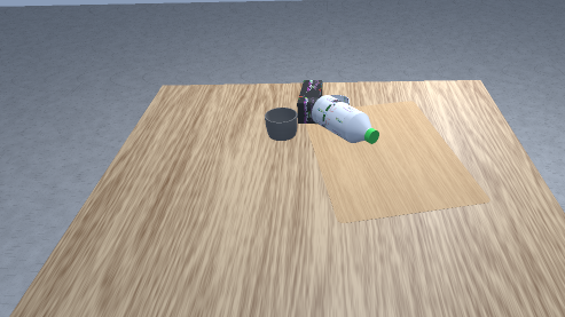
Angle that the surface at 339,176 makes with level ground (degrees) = 0
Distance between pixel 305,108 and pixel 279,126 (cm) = 9
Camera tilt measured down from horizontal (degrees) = 33
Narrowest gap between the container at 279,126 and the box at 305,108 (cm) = 2
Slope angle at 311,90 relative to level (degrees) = 0
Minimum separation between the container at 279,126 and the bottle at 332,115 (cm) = 3
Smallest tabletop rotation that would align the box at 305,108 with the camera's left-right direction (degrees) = 81
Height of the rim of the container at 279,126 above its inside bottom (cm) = 4
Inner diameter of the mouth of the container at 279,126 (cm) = 7
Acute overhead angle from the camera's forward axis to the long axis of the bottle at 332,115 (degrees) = 33
